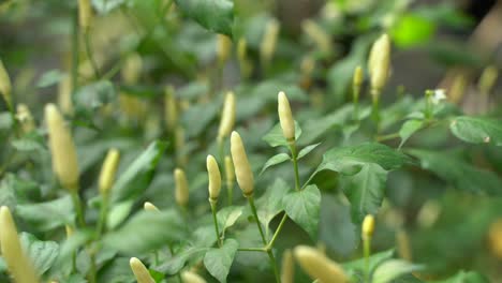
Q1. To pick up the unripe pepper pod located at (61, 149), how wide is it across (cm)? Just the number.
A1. 1.1

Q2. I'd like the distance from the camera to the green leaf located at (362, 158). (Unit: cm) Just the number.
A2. 48.9

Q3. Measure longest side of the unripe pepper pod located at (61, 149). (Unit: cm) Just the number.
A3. 4.0

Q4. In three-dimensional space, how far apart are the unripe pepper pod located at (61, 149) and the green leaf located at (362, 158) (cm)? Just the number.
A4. 15.8

